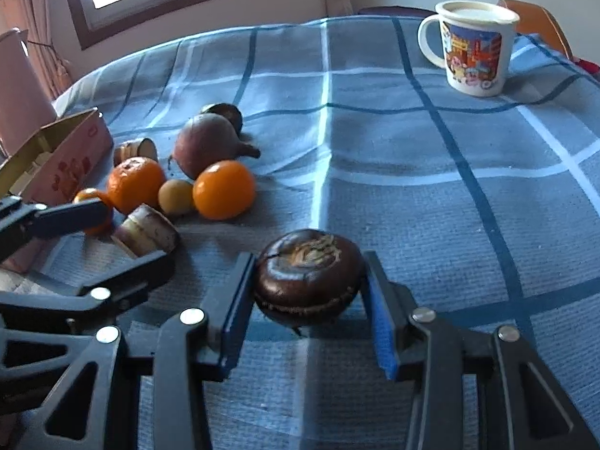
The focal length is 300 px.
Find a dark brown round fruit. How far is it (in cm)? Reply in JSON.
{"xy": [308, 275], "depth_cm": 9.6}
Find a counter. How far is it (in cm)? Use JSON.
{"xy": [459, 192], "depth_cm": 17.5}
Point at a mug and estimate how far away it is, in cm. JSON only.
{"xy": [471, 48], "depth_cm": 24.9}
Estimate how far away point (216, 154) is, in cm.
19.4
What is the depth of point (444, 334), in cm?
6.4
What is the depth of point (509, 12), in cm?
23.3
